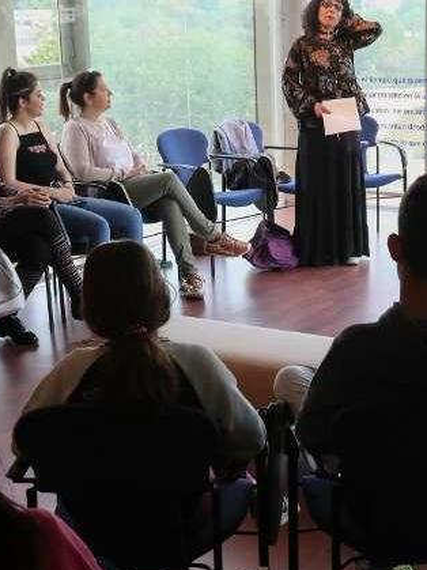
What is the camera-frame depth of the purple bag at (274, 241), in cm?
705.1
